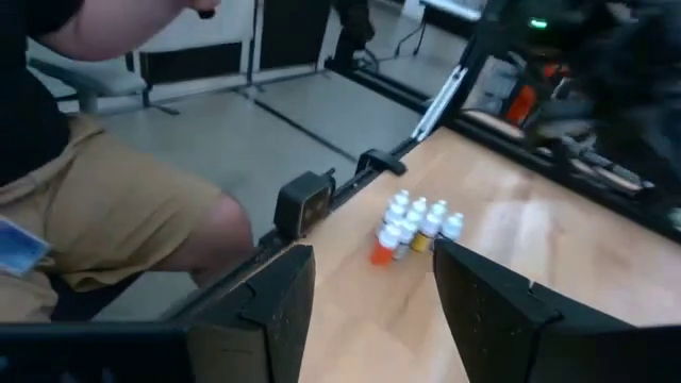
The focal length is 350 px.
Input: Which has the lower depth value, the seated person @ (x=117, y=202) or the spot at pixel (x=436, y=332)? Tell me briefly.
Output: Should be the spot at pixel (x=436, y=332).
Input: Estimate depth: the spot at pixel (x=393, y=90). Answer in a sentence.
Output: The spot at pixel (x=393, y=90) sits about 0.686 metres away.
Input: Give me the range from the camera to the spot at pixel (x=554, y=105). Answer in a sentence.
Output: It's roughly 0.279 metres from the lens.
Input: I'd like the distance from the camera to the spot at pixel (x=362, y=176). Tell me briefly.
Output: 0.444 metres from the camera.
Input: Distance from the spot at pixel (x=554, y=105) to the seated person @ (x=117, y=202)? Tell me briefly.
Output: About 0.431 metres, straight-line.
Input: Let me know the depth of the spot at pixel (x=405, y=161). Answer in a sentence.
Output: That's 0.502 metres.
Input: Measure how far the spot at pixel (x=362, y=176) and the spot at pixel (x=236, y=85) are from each other. Tell me briefly.
Output: Straight line: 2.282 metres.
